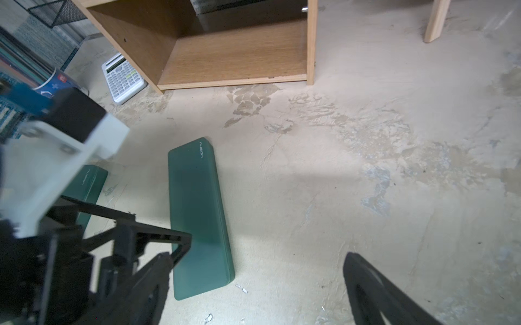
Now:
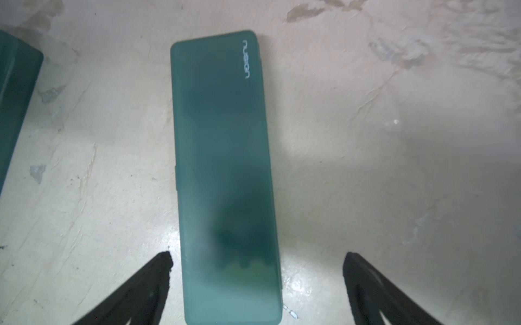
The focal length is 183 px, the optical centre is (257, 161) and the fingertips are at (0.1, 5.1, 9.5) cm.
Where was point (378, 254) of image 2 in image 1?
[288, 236]
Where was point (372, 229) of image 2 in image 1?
[283, 221]
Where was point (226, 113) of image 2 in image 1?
[193, 177]
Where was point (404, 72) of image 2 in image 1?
[283, 135]
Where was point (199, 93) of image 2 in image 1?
[181, 170]
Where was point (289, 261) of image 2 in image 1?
[238, 252]
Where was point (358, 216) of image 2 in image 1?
[273, 216]
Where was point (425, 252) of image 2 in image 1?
[315, 228]
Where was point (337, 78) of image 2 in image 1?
[251, 146]
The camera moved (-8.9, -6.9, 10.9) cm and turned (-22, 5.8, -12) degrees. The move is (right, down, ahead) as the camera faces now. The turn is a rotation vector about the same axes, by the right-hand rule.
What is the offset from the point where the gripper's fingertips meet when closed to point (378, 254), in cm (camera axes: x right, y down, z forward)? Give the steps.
Same point in image 1: (288, 236)
Lens distortion: small
Corrected for the turn = (288, 236) rotated by (22, -5.8, 12) degrees = (260, 164)
Parallax in x = 260 - 378 = -118 px
Pixels from centre = 260 - 257 = 3 px
Depth = (focal length * move right - pixels from centre * move ahead) / parallax = (183 * (-8.9) - 3 * 10.9) / (-118) = (-1628.7 - 32.7) / (-118) = -1661.4 / (-118) = 14.1 cm
Right of the camera ~ 9.4 cm
Down from the camera ~ 6.7 cm
Offset = (right, down, depth) - fingertips = (9.4, 6.7, 14.1) - (0.1, 5.1, 9.5) = (9.3, 1.6, 4.6) cm
Between the fingers? no
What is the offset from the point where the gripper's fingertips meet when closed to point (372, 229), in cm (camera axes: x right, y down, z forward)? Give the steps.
Same point in image 1: (283, 221)
Lens distortion: small
Corrected for the turn = (283, 221) rotated by (22, -5.8, 12) degrees = (258, 151)
Parallax in x = 258 - 372 = -114 px
Pixels from centre = 258 - 257 = 1 px
Depth = (focal length * move right - pixels from centre * move ahead) / parallax = (183 * (-8.9) - 1 * 10.9) / (-114) = (-1628.7 - 10.9) / (-114) = -1639.6 / (-114) = 14.4 cm
Right of the camera ~ 9.1 cm
Down from the camera ~ 5.0 cm
Offset = (right, down, depth) - fingertips = (9.1, 5.0, 14.4) - (0.1, 5.1, 9.5) = (9.0, -0.1, 4.9) cm
Between the fingers? no
